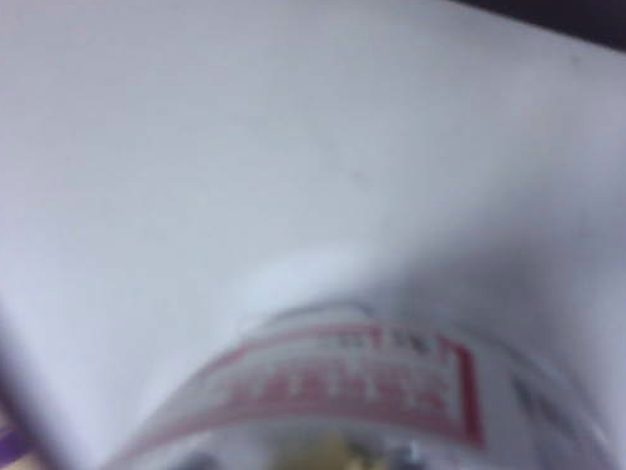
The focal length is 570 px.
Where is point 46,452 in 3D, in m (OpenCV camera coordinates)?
(-0.055, 0.045, 0.124)

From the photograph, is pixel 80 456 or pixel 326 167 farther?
pixel 80 456

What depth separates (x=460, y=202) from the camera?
3.90 inches

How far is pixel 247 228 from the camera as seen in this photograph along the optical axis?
108mm

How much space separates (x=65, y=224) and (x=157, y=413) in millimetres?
40

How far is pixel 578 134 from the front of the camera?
93 mm

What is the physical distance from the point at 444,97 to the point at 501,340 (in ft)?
0.146

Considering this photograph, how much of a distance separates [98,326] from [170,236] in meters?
0.024

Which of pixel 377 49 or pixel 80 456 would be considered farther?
pixel 80 456

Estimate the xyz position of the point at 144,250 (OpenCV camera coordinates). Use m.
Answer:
(-0.032, 0.003, 0.113)

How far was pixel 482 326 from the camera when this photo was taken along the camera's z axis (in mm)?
102

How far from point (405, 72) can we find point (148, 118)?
47 millimetres

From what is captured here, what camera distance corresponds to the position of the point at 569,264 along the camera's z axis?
0.097 metres

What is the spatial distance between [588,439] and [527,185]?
1.87 inches

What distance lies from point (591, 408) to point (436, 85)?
0.211 feet

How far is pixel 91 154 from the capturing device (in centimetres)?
11.1

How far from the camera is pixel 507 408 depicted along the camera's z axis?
8.7cm

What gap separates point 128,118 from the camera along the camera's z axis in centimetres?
10.9

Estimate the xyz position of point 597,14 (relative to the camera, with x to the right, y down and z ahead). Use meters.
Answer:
(0.040, -0.031, 0.079)

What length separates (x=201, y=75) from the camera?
0.343 ft
